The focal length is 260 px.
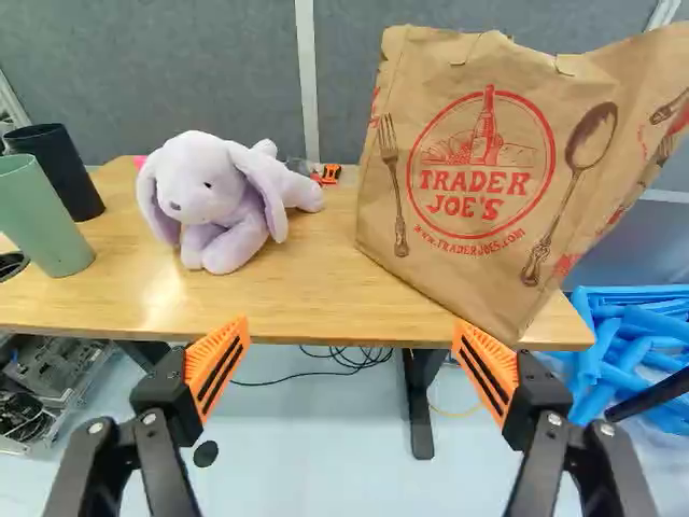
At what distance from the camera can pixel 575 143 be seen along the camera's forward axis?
0.266m

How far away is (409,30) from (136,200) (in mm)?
632

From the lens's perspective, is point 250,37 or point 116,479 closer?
point 116,479

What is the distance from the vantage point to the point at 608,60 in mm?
238

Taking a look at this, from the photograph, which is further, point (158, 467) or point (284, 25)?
point (284, 25)

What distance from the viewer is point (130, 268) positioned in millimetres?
412

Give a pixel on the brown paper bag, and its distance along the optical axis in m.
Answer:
[474,163], 0.338 m

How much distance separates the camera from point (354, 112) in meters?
0.724

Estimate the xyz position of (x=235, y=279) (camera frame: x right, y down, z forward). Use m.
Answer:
(-0.189, 0.016, 0.406)

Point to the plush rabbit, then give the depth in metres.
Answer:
(220, 199), 0.352 metres

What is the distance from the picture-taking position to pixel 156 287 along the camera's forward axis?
38.6 centimetres

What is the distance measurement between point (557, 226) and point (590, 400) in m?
1.034

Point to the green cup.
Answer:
(45, 215)

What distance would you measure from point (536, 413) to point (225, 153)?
408mm

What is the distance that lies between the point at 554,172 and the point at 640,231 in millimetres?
1187

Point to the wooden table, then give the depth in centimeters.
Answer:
[301, 312], 36.6 centimeters

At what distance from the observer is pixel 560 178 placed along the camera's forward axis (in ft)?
0.907

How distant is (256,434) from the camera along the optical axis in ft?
2.812

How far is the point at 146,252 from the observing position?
17.43 inches

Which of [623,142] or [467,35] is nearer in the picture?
[623,142]

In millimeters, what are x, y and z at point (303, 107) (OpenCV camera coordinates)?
(-146, -456, 719)
